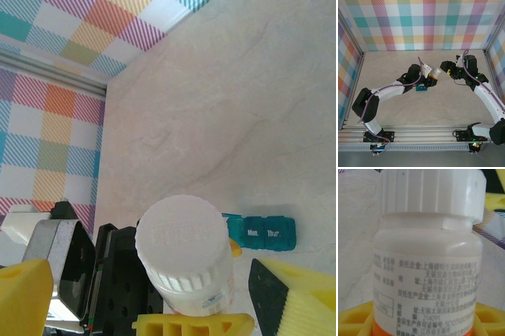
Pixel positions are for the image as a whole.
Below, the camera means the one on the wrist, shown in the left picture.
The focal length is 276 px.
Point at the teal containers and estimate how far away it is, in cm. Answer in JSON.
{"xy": [262, 233], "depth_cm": 33.2}
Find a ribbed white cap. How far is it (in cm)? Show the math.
Location: (183, 241)
Opposite edges: (164, 199), (202, 288)
Span in the image = sqrt((202 - 164)^2 + (288 - 199)^2) = 97 px
Physical span ≈ 4.1 cm
Distance = focal length * physical span / span in the image = 276 * 4.1 / 97 = 11.7 cm
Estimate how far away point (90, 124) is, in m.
0.89
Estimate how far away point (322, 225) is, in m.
0.30
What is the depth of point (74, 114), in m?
0.86
